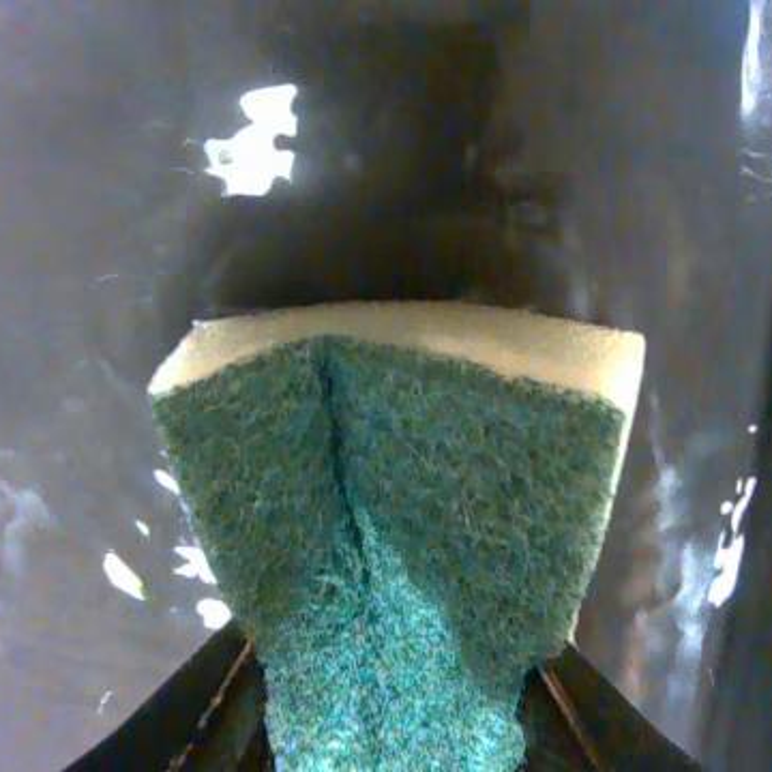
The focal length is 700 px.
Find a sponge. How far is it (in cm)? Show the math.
Pixel: (395, 432)
Edge pixels: (200, 536), (601, 536)
Size in the image = 601 - 200 = 401 px
True size ≈ 4.4 cm
Distance = focal length * true size / size in the image = 700 * 4.4 / 401 = 7.7 cm
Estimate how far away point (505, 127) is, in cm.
8.9
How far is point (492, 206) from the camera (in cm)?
9.4
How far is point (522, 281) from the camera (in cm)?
9.8
